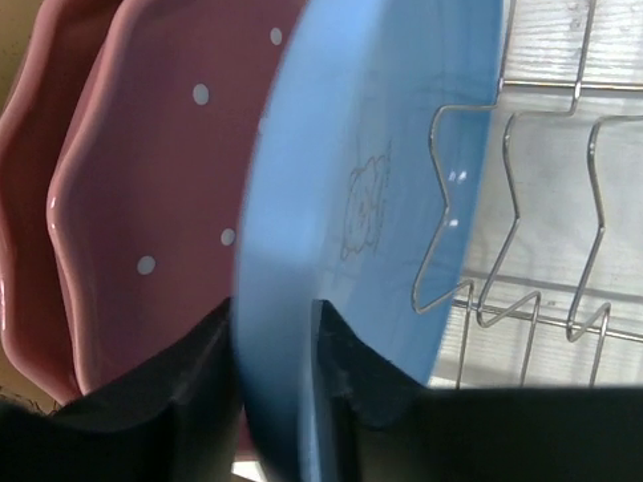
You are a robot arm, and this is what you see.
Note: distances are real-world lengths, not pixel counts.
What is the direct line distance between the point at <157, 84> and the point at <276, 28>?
around 2.4 in
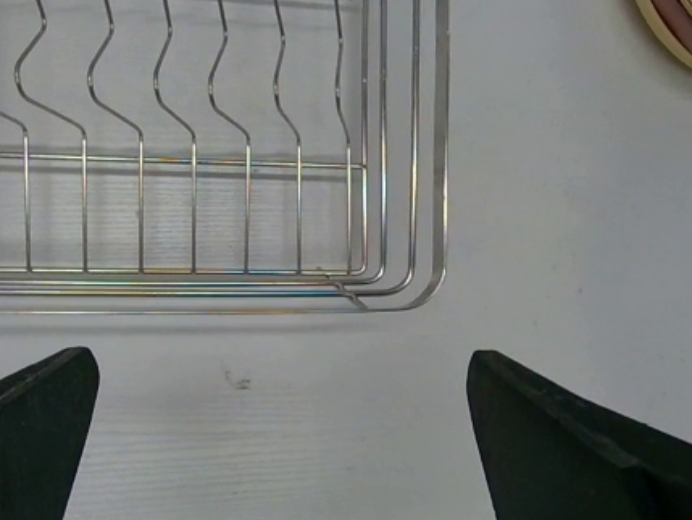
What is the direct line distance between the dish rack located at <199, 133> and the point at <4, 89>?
around 4.4 in
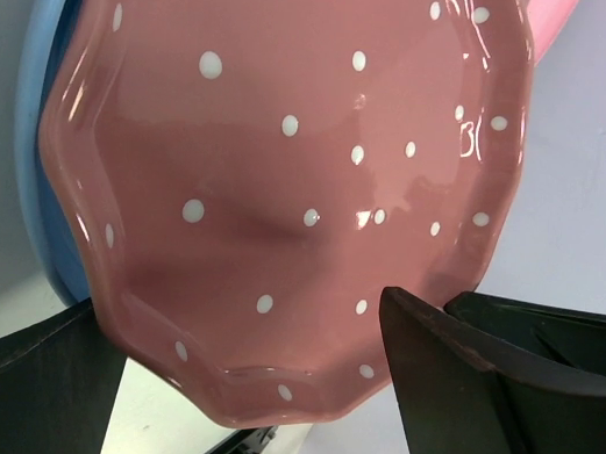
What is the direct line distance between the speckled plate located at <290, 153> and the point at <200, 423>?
around 10.2 in
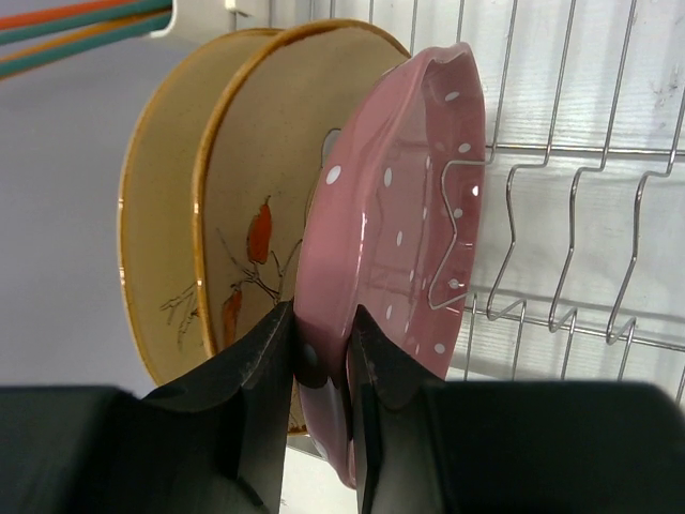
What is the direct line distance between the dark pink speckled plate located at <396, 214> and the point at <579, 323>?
around 6.5 in
